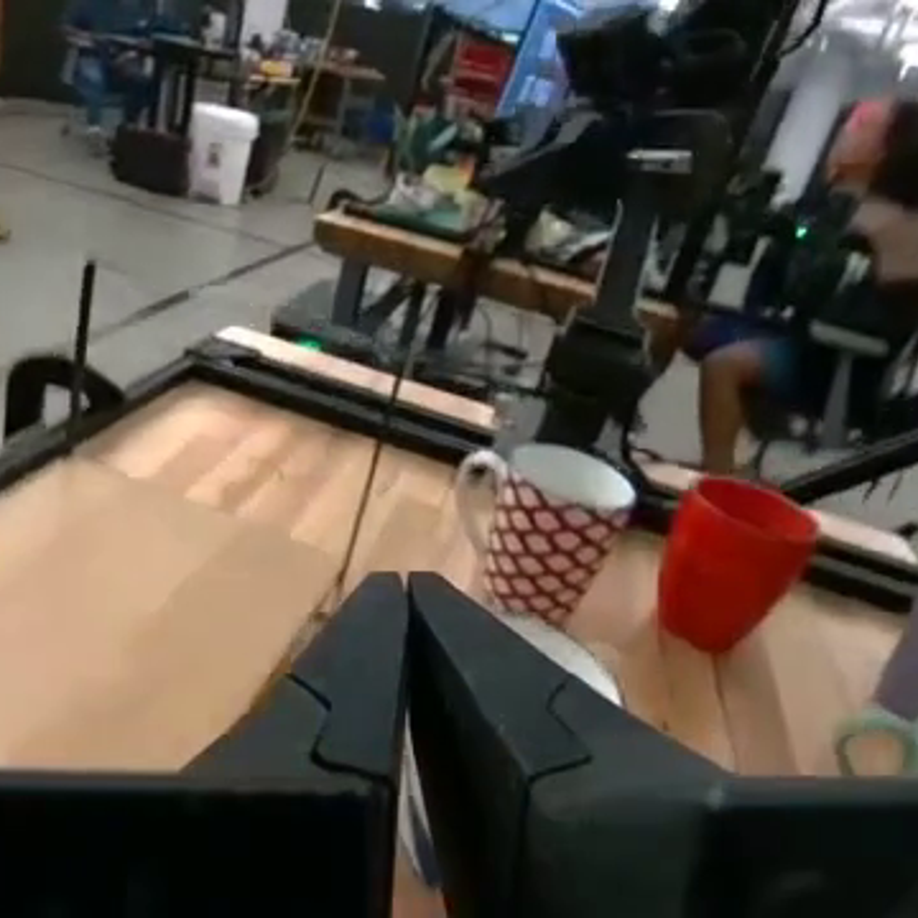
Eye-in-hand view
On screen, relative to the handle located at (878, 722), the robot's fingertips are higher.
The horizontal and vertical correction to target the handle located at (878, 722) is 28 centimetres right and 22 centimetres down.
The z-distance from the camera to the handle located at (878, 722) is 43 centimetres.
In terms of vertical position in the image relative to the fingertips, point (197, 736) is further down.
